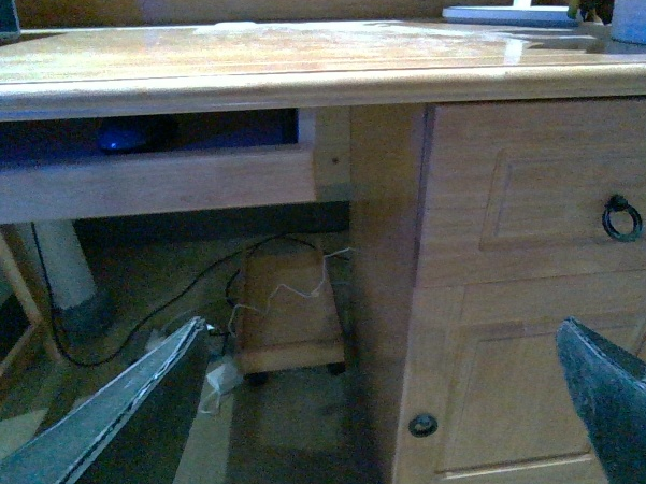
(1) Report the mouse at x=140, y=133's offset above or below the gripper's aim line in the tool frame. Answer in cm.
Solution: 3.0 cm down.
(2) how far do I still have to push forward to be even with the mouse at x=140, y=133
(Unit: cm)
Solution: About 26.5 cm.
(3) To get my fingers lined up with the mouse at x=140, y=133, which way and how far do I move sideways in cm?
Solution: 17.5 cm left.
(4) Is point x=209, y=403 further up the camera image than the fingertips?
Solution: No.
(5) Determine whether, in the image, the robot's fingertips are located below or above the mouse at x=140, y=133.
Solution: Below.
